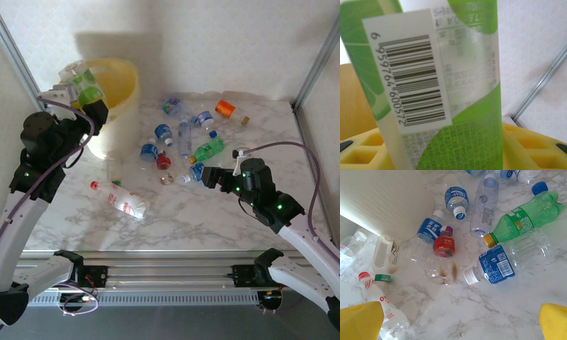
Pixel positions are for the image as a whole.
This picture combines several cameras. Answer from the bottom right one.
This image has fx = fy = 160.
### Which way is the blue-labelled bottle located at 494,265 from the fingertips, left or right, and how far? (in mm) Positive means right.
57

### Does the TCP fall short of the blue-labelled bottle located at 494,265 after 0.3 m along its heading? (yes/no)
No

